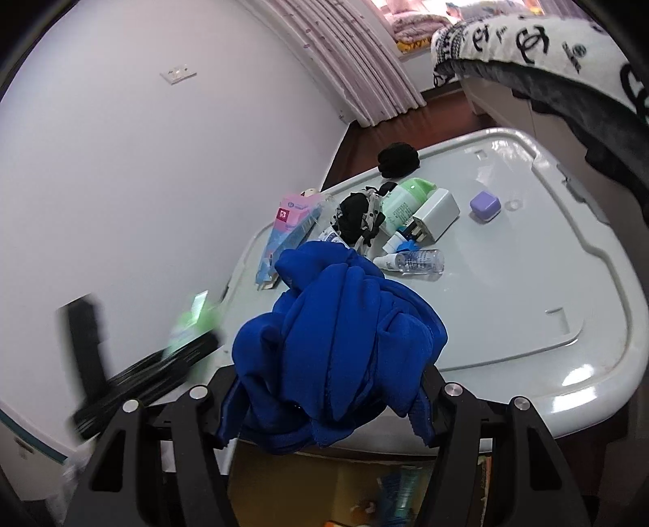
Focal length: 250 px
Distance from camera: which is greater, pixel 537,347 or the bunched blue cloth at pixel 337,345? pixel 537,347
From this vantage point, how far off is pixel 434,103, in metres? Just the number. 1.473
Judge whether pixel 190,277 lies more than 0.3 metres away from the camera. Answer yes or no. Yes
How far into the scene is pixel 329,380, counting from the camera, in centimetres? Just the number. 8.4
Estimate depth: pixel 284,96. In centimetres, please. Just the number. 115.6
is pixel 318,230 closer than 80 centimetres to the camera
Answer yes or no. Yes
